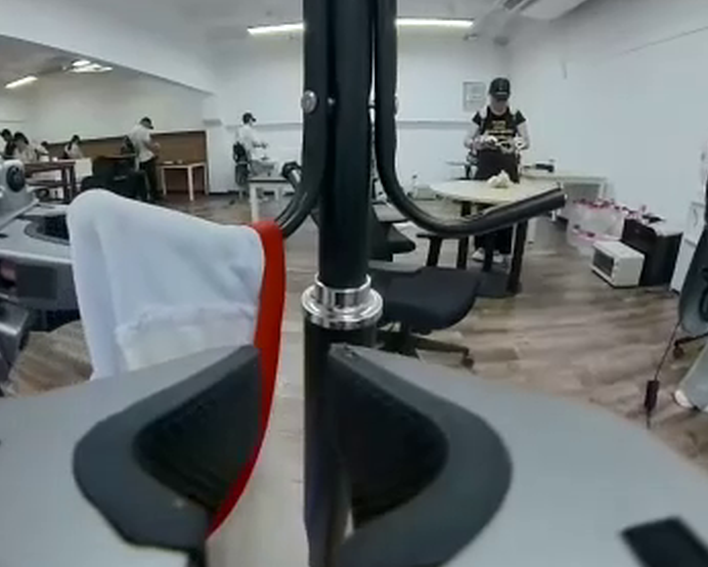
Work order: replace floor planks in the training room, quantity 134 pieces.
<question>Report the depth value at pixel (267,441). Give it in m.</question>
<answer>1.17 m</answer>
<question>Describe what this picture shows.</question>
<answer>A gripper's view of a white room with a wood-look floor, where a black pole with curved hooks and a hanging cloth stand in front, and several people are at tables in the background.</answer>
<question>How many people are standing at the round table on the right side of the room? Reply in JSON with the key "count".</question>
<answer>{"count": 1}</answer>
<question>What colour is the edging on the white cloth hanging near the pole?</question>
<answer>The edging on the cloth is red.</answer>
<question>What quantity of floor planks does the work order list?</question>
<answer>The work order lists 134 pieces.</answer>
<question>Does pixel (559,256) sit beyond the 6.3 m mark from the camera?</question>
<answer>No</answer>
